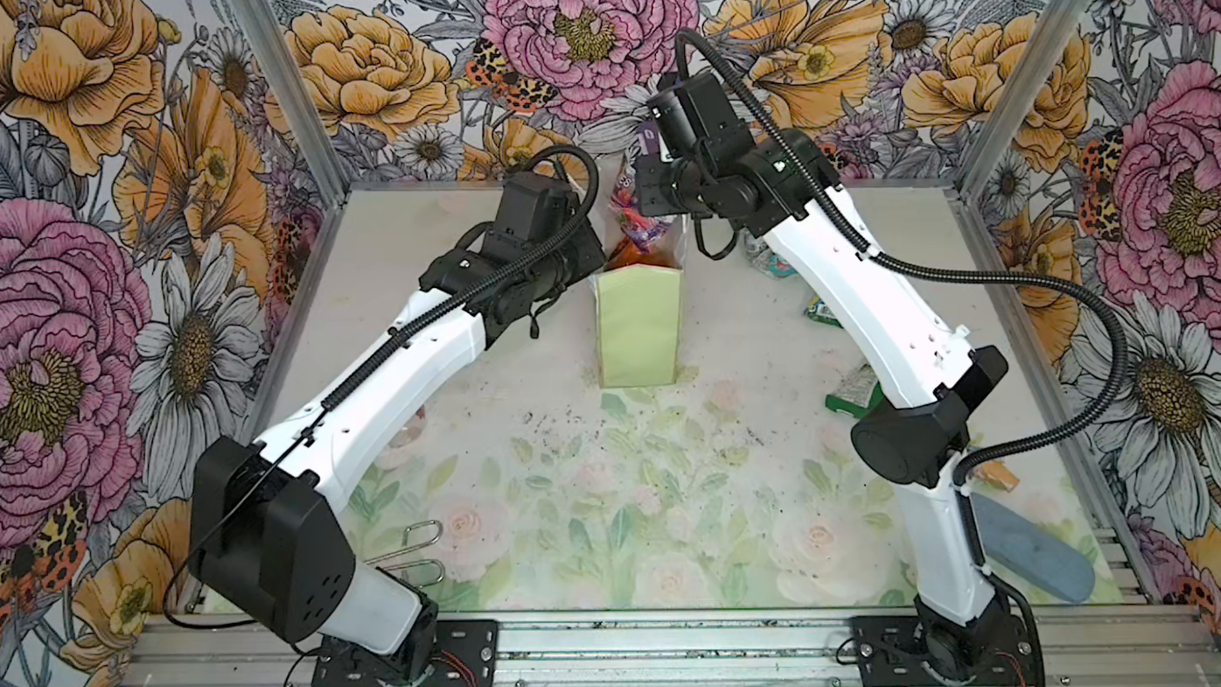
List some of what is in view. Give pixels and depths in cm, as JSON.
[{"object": "aluminium front rail", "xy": [820, 641], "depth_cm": 78.8}, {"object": "metal paper clip", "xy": [388, 558], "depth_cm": 82.6}]
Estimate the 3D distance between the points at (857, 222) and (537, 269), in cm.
29.5
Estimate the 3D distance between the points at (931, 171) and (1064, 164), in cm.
26.8
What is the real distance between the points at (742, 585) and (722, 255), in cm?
44.5
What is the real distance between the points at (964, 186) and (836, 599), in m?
0.81
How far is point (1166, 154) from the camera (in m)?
0.83
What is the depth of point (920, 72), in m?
1.10
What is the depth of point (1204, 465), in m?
0.78
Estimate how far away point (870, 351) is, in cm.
54.0
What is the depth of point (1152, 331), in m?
0.86
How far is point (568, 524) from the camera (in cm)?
85.1
